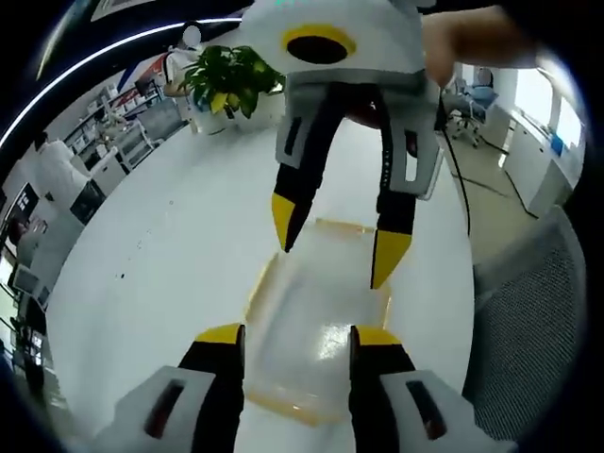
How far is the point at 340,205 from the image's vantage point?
0.317m

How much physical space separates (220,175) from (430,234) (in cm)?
44.9

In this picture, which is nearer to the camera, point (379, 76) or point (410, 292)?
point (379, 76)

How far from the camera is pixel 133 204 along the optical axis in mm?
463

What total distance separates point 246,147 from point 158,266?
1.244 ft

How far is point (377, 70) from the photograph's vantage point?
2.80 inches

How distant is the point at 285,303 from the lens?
23.1cm

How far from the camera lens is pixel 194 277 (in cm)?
27.0

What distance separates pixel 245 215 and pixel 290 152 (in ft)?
0.737

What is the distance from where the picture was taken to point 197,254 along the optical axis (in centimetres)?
29.7

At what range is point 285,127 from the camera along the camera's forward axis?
0.396ft

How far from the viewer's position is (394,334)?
186 mm

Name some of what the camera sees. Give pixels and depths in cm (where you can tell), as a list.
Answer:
- clear plastic container (311, 311)
- grey mesh chair (533, 330)
- white table (170, 245): 31.9 cm
- potted plant (231, 75): 40.0 cm

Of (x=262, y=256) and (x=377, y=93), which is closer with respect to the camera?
(x=377, y=93)

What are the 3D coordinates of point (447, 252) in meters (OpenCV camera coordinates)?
(0.218, 0.027, 0.233)

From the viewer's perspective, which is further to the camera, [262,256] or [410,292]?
[262,256]

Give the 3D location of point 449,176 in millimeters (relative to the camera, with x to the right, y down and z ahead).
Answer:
(330, -127, 333)

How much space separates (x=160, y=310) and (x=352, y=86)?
35.2 cm
